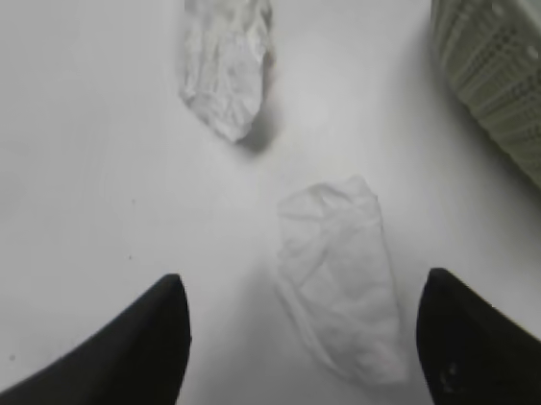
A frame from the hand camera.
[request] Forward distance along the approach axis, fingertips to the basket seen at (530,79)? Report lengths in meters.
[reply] 0.009 meters
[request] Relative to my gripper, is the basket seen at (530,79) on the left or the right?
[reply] Right
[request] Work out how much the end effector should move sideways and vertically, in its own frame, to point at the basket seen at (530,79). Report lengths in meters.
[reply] Right: 0.052 meters and up: 0.056 meters
